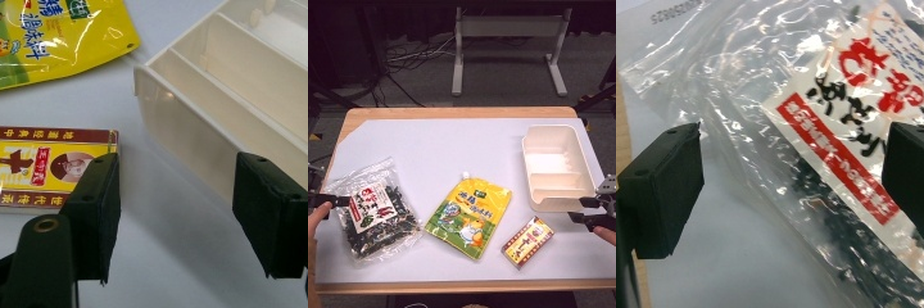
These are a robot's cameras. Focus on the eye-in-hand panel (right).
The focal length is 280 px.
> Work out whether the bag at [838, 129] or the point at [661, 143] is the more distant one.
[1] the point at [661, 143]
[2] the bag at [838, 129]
2
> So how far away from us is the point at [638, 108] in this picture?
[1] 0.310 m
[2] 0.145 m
2
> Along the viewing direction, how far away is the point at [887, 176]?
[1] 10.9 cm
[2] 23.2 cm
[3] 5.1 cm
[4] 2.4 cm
1
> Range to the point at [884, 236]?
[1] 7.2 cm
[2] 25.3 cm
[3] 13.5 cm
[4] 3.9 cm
3
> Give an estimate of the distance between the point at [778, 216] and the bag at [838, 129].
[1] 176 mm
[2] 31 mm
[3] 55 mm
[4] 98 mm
3
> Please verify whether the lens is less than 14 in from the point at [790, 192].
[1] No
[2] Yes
2
